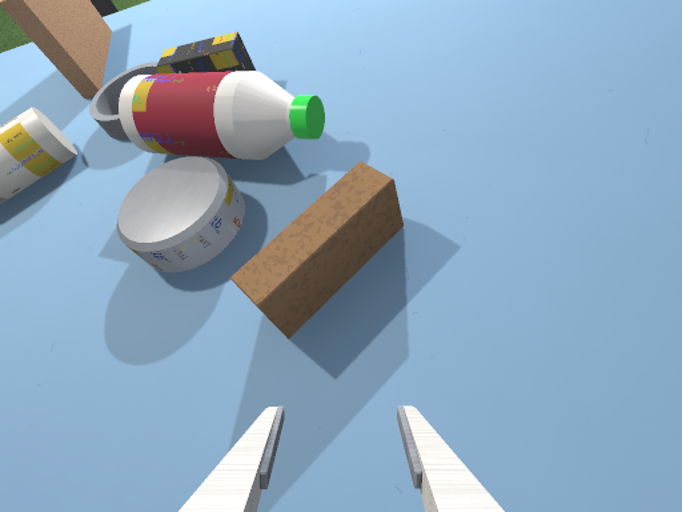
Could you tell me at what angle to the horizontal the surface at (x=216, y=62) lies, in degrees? 90
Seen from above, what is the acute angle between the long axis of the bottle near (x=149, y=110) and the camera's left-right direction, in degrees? 19
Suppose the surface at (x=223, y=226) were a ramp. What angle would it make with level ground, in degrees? 90
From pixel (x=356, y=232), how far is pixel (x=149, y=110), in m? 0.202
